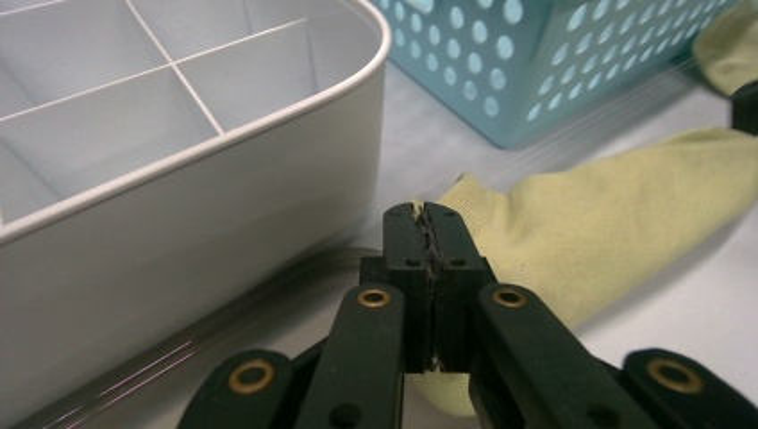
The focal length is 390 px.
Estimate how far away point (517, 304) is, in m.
0.07
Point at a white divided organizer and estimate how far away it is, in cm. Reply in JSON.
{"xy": [229, 79], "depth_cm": 16.4}
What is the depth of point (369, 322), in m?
0.07
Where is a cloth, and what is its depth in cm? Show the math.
Location: (590, 226)
Edges: (596, 161), (623, 294)
Size in pixels = √((623 − 596)² + (294 − 161)²) = 136 px
Actual size ≈ 5.4 cm
Depth = focal length × actual size / size in pixels = 390 × 5.4 / 136 = 15.5 cm
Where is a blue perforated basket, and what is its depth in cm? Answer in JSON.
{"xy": [517, 59], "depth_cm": 15.9}
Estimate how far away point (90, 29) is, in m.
0.19
